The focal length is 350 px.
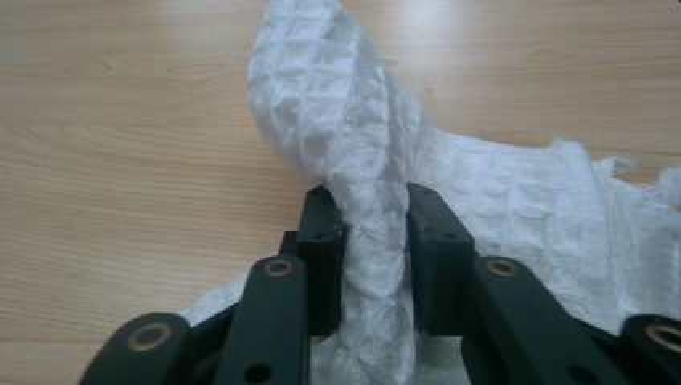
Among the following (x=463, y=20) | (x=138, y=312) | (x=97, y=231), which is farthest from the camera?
(x=463, y=20)

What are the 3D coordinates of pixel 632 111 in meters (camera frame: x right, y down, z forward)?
(0.124, -0.034, 0.147)

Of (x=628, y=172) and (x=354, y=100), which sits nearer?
(x=354, y=100)

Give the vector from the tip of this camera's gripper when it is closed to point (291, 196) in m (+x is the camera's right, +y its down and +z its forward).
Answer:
(-0.028, -0.005, 0.027)

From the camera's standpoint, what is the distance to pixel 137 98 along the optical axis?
18.8cm

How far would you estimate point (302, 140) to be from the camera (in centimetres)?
8.5

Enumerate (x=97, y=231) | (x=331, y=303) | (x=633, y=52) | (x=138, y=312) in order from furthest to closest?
1. (x=633, y=52)
2. (x=97, y=231)
3. (x=138, y=312)
4. (x=331, y=303)

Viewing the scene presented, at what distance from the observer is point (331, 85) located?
86 millimetres

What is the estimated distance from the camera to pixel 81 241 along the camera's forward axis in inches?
5.36

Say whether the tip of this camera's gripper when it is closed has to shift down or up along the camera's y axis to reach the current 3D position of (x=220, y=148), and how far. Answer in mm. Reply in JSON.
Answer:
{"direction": "up", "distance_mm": 26}

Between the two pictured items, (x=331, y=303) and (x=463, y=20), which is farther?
(x=463, y=20)

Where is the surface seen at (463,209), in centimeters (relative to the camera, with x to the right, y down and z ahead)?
(3.6, 0.5, 10.2)

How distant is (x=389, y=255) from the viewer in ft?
0.260

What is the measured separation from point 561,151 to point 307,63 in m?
0.084

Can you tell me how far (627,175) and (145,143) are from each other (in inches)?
8.02

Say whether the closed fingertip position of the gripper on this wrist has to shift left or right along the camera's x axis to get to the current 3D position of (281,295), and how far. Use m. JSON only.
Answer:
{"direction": "left", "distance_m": 0.019}

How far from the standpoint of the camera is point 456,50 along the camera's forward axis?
0.606 feet

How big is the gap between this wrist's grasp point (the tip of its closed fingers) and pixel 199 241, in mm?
65

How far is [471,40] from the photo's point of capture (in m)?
0.189

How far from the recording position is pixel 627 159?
131 millimetres

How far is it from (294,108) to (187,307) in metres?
0.077

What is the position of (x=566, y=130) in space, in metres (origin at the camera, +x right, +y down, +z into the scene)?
(0.095, -0.026, 0.145)

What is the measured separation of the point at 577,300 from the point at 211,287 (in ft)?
0.351

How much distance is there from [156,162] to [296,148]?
0.099 m

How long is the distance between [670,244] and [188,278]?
14.0cm

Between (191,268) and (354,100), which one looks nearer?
(354,100)

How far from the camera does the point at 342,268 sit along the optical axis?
0.080 metres
